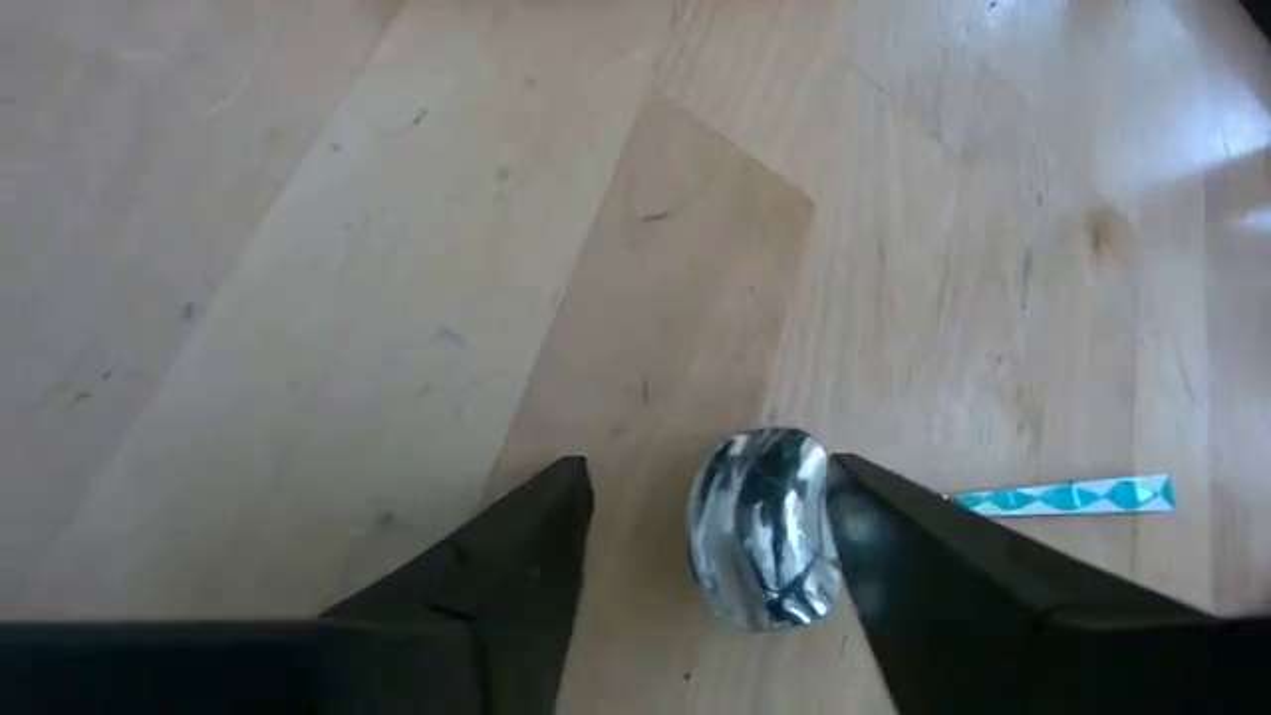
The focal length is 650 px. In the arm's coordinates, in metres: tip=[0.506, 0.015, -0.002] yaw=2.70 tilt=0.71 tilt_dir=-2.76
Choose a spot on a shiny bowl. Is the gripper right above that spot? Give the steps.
Shiny bowl: at (757, 525)
Going straight down, the gripper lands at: (700, 476)
Gap right in the image ≈ -0.007 m (measured parallel to the ground, though from here the point appears right of the landing spot)
Gap up in the image ≈ -0.006 m
Image right, in the arm's axes = (cos(yaw), sin(yaw)) = (cos(2.70), sin(2.70)) = (-0.904, 0.427)
Image up, in the arm's axes = (-sin(yaw), cos(yaw)) = (-0.427, -0.904)
Move = gap right × image right + gap up × image up = -0.007 × (-0.904, 0.427) + (-0.006) × (-0.427, -0.904) = (0.009, 0.002) m
New position = tip + move = (0.506, 0.015) + (0.009, 0.002) = (0.515, 0.017) m
Length of the move = √(0.009² + 0.002²) = 0.009 m
Lined up (within 0.02 m)? 0.009 < 0.02, so yes
